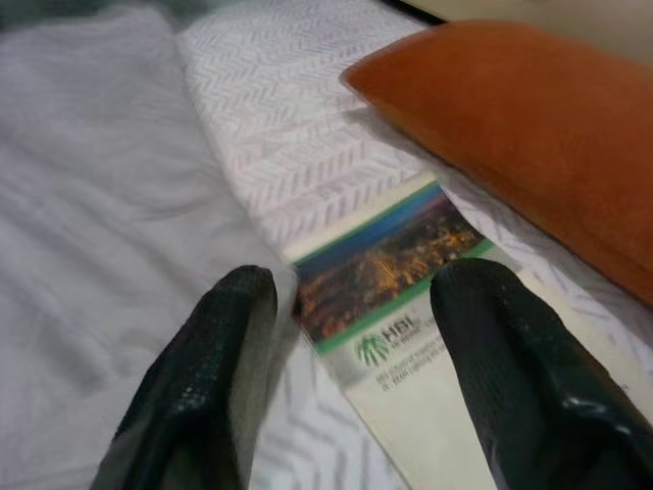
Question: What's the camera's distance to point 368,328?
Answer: Roughly 33.5 cm

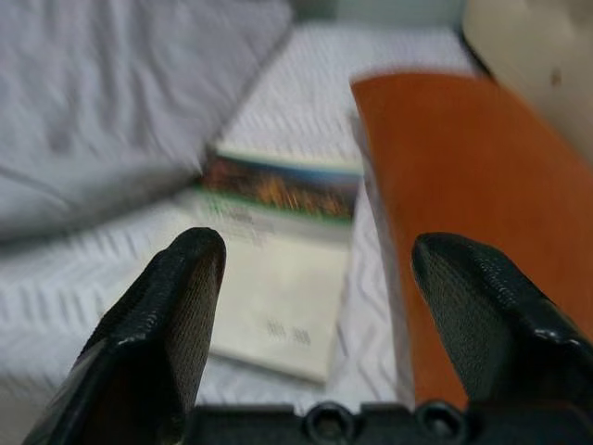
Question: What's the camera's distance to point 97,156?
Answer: Roughly 43.3 cm

